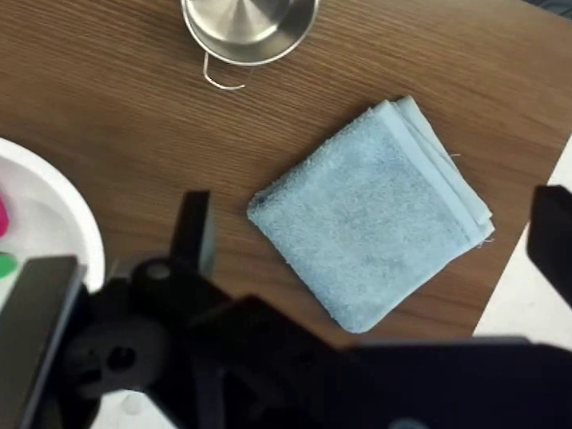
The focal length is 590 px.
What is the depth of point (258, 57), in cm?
45.1
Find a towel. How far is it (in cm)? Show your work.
Location: (370, 216)
Edge pixels: (297, 273), (450, 156)
Apparent span = √((450 − 297)² + (273 − 156)²) = 193 px
Physical span ≈ 17.0 cm
Distance from the camera = focal length × physical span ÷ apparent span = 590 × 17.0 ÷ 193 = 52.0 cm
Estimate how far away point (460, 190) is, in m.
0.52
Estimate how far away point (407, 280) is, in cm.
55.7
